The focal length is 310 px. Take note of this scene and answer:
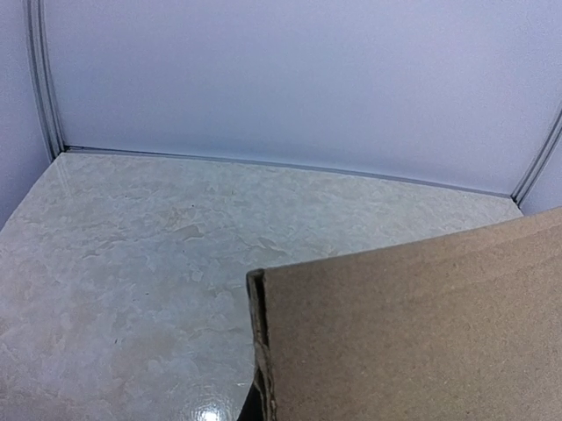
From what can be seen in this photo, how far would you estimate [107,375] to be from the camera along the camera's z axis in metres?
0.260

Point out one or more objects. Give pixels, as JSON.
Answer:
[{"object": "paper box", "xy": [413, 333]}]

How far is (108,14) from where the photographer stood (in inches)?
16.04

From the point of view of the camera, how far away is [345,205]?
53.7cm

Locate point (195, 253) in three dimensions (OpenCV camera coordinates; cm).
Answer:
(-11.7, 5.8, 40.8)

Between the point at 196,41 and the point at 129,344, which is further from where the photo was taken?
the point at 196,41

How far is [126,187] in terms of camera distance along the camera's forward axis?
48.7 cm

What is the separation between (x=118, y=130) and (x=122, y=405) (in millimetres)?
518

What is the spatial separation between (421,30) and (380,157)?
0.930 feet

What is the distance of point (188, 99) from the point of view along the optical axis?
1.759ft

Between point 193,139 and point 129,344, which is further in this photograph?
point 193,139

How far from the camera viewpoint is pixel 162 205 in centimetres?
46.8

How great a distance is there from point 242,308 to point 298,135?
14.49 inches

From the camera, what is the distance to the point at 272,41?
0.474m

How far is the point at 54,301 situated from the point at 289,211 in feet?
1.231

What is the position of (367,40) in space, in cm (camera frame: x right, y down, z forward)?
(15.0, -29.8, 47.3)

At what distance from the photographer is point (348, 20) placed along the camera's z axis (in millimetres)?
449

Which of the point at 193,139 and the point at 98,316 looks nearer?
the point at 98,316
